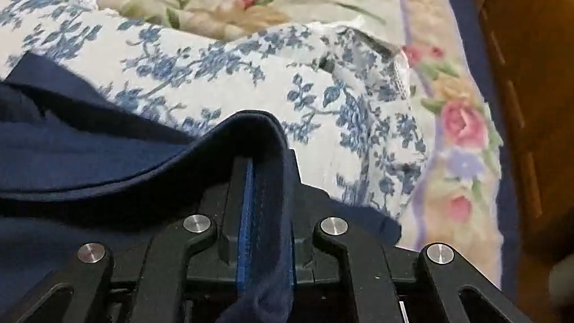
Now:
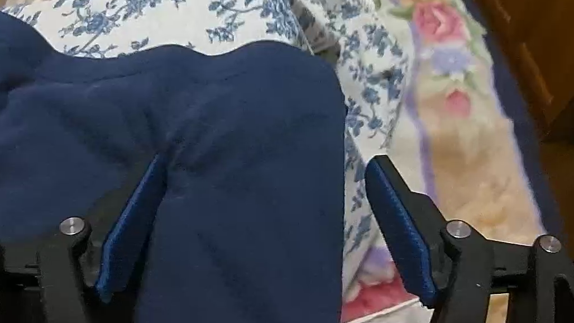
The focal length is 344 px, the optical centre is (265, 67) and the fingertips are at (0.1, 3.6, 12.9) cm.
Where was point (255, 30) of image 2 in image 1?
[329, 138]
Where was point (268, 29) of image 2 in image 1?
[342, 141]
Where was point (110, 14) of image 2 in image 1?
[181, 65]
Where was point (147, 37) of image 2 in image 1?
[219, 108]
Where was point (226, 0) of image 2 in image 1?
[305, 93]
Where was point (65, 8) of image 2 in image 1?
[131, 35]
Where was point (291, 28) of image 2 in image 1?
[362, 145]
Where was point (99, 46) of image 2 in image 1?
[165, 99]
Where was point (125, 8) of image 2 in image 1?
[199, 64]
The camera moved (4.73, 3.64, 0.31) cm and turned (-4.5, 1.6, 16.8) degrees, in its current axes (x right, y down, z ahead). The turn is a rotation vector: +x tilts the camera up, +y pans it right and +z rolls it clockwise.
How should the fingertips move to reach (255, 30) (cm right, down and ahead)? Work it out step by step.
Same point in image 1: (329, 138)
Lens distortion: small
With the camera's turn undone = (329, 138) rotated by (4.5, -1.6, -16.8) degrees = (332, 91)
Parallax in x = 332 - 255 = 77 px
Pixels from centre = 332 - 265 = 67 px
Depth = (focal length · move right - pixels from centre · move ahead) / parallax = (344 · 4.73 - 67 · 0.31) / 77 = (1627.12 - 20.77) / 77 = 1606.35 / 77 = 20.9 cm
Right of the camera = (x - centre x) · depth / focal length = (255 - 265) · 20.9 / 344 = -0.6 cm
Down from the camera = (y - centre y) · depth / focal length = (30 - 67) · 20.9 / 344 = -2.2 cm
From the fingertips = (right, down, depth) - fingertips = (-0.6, -2.2, 20.9) - (0.1, 3.6, 12.9) = (-0.7, -5.8, 8.0) cm
Between the fingers? no
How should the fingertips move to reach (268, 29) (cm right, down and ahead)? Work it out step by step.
Same point in image 1: (342, 141)
Lens distortion: small
With the camera's turn undone = (342, 141) rotated by (4.5, -1.6, -16.8) degrees = (345, 90)
Parallax in x = 345 - 268 = 77 px
Pixels from centre = 345 - 265 = 80 px
Depth = (focal length · move right - pixels from centre · move ahead) / parallax = (344 · 4.73 - 80 · 0.31) / 77 = (1627.12 - 24.8) / 77 = 1602.32 / 77 = 20.8 cm
Right of the camera = (x - centre x) · depth / focal length = (268 - 265) · 20.8 / 344 = 0.2 cm
Down from the camera = (y - centre y) · depth / focal length = (29 - 67) · 20.8 / 344 = -2.3 cm
From the fingertips = (right, down, depth) - fingertips = (0.2, -2.3, 20.8) - (0.1, 3.6, 12.9) = (0.1, -5.9, 7.9) cm
Between the fingers? no
